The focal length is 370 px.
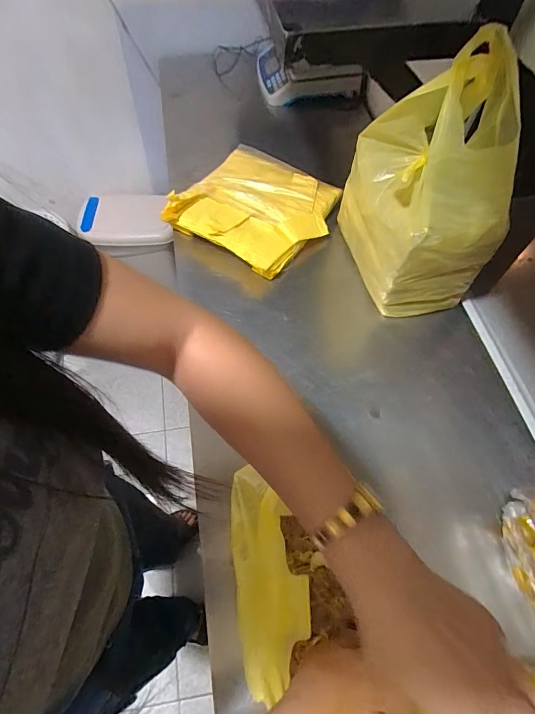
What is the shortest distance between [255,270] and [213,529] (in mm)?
429

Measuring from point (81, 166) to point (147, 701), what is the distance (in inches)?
72.58

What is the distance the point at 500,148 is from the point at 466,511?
435 mm

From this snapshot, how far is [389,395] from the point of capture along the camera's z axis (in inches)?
22.12

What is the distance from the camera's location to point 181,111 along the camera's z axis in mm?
1118

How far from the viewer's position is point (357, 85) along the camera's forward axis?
2.843 ft

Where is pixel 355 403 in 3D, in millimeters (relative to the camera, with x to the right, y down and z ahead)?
(130, 70, 554)

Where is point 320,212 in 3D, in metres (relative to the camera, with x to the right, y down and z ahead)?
(0.097, -0.269, 0.719)

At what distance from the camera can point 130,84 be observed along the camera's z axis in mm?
1185

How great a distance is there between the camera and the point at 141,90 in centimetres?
117.1

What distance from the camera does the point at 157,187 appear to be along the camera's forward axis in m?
1.38

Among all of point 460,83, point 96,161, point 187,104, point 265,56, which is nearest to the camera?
point 460,83

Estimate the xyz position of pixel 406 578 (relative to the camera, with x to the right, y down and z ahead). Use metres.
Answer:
(0.084, 0.135, 0.223)

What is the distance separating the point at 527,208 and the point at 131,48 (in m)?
1.12

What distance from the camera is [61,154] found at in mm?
1513

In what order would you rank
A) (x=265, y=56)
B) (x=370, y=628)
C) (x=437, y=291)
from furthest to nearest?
(x=265, y=56) > (x=437, y=291) > (x=370, y=628)

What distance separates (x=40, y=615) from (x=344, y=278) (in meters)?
0.60

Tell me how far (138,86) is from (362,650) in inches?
57.31

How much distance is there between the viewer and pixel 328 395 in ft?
1.83

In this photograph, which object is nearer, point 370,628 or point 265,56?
point 370,628

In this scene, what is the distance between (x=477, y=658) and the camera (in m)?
0.21

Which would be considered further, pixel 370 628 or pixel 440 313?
pixel 440 313
